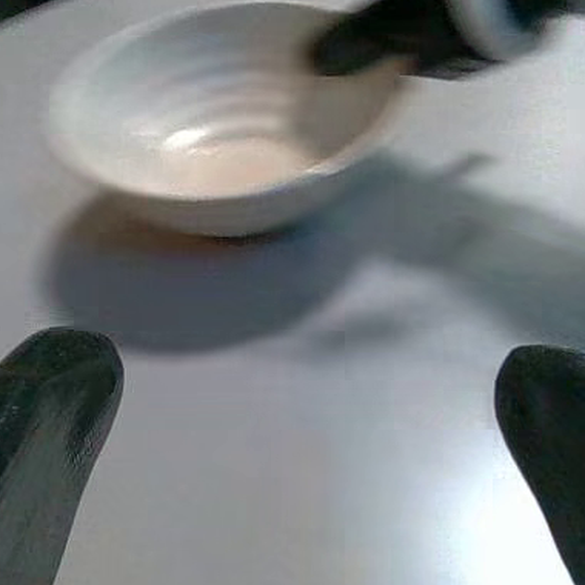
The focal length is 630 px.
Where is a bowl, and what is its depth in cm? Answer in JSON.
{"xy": [200, 117], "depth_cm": 34.2}
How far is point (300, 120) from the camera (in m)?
0.328
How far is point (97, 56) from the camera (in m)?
0.313
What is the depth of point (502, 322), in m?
0.228
